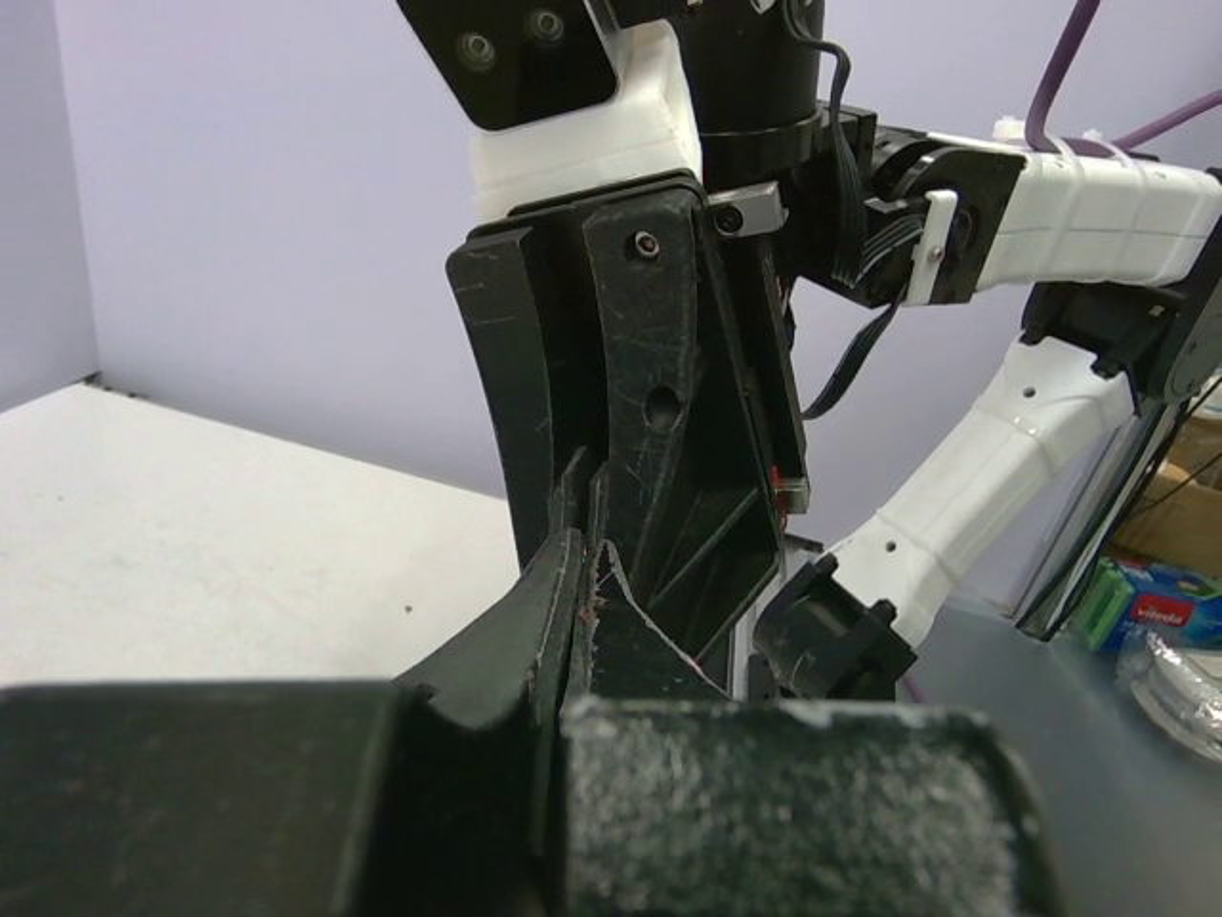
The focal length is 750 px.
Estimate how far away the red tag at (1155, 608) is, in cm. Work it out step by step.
Actual span ≈ 5.3 cm
Edges: (1134, 605), (1192, 615)
Span in the image = √((1192 − 1134)² + (615 − 605)²) = 59 px
Depth = focal length × actual span / span in the image = 750 × 5.3 / 59 = 67.4 cm
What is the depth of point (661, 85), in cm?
17.3
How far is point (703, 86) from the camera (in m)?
0.211
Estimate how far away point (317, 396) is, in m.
0.817
